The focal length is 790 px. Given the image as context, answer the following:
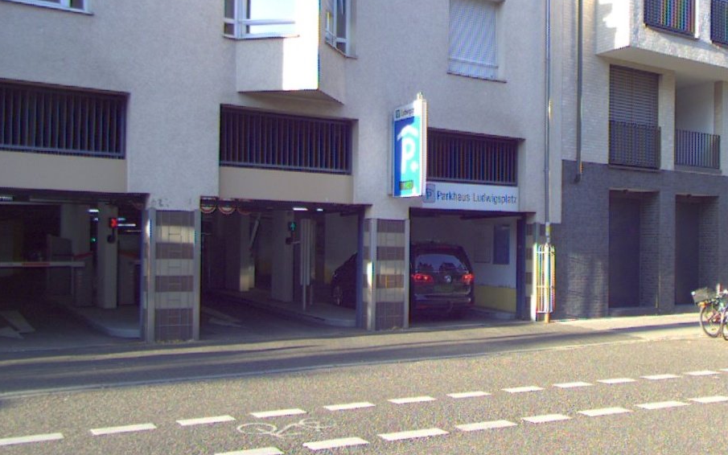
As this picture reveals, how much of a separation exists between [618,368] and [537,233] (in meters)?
7.14

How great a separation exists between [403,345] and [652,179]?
30.5ft

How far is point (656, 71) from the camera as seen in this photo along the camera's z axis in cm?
1867

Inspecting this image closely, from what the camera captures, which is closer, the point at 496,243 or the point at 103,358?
the point at 103,358

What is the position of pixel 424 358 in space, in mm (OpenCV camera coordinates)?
(856, 1755, 10983)

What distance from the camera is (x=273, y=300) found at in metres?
18.0

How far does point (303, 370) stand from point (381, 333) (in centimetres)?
360

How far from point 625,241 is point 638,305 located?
1.61 m

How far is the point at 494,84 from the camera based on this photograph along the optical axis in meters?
16.2

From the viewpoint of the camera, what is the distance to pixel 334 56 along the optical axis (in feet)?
47.0

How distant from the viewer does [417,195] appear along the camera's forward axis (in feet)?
50.7

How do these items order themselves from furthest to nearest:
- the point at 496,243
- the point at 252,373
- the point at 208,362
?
1. the point at 496,243
2. the point at 208,362
3. the point at 252,373

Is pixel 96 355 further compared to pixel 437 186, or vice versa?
pixel 437 186

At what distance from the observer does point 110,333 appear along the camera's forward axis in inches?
525

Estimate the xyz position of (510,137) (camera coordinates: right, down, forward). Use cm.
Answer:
(314, -185, 1669)

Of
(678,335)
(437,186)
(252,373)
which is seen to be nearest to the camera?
(252,373)

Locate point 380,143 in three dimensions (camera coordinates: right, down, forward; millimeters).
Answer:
(345, -1515, 14863)

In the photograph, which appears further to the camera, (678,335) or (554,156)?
(554,156)

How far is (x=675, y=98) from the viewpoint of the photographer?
20.9 metres

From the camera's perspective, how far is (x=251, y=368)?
10427 mm

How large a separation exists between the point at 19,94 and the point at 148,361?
17.7ft

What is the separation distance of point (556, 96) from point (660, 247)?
15.3ft

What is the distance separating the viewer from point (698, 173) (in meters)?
19.3
